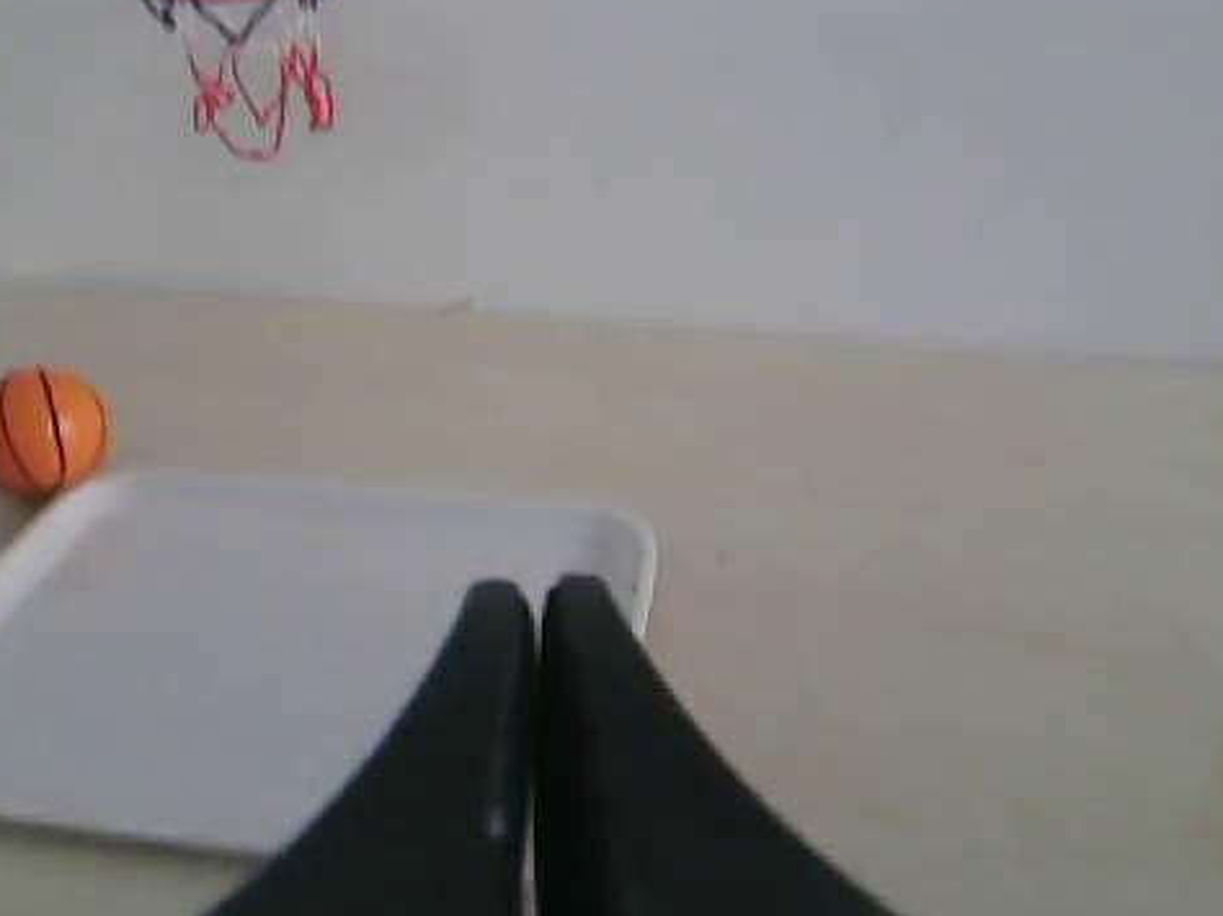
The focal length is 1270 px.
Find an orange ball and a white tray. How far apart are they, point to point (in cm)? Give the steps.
Orange ball: at (42, 424), depth: about 55.3 cm
White tray: at (184, 654), depth: about 47.4 cm
Difference across the image: about 11.5 cm
Depth difference = 55.3 - 47.4 = 7.9 cm
Straight-line distance = sqrt(difference across the image^2 + depth difference^2) = sqrt(11.5^2 + 7.9^2) = 14.0 cm
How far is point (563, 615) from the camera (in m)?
0.107
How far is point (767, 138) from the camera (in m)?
0.661
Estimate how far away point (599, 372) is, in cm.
67.7
